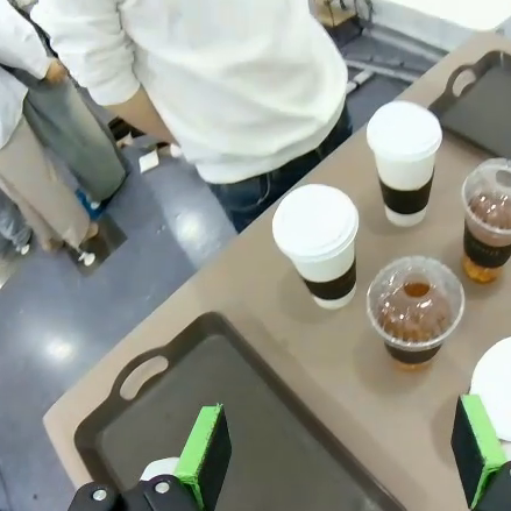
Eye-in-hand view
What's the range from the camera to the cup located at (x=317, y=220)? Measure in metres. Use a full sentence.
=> The estimated depth of the cup located at (x=317, y=220) from the camera is 0.429 metres.
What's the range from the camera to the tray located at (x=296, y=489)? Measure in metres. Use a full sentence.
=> The estimated depth of the tray located at (x=296, y=489) from the camera is 0.464 metres.
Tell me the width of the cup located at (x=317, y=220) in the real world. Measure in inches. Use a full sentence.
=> Side to side, the width of the cup located at (x=317, y=220) is about 3.3 inches.
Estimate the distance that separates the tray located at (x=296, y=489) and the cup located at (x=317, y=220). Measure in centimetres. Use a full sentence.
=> The estimated distance from the cup located at (x=317, y=220) to the tray located at (x=296, y=489) is 31.3 centimetres.
